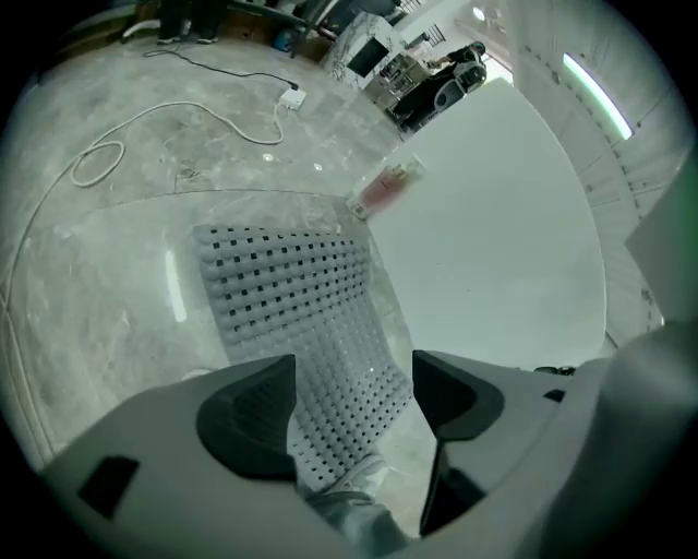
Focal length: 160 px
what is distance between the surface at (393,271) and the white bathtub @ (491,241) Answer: Around 29.2 centimetres, point to point.
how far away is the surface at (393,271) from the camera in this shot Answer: The surface at (393,271) sits about 52.5 centimetres away.
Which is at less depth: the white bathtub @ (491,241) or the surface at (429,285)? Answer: The white bathtub @ (491,241), I think.
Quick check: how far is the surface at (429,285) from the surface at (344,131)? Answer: Approximately 83.7 centimetres.
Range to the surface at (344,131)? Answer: Roughly 67.9 centimetres from the viewpoint.
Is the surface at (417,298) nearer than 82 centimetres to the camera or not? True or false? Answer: true
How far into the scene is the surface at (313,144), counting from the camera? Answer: 50.5 centimetres from the camera.
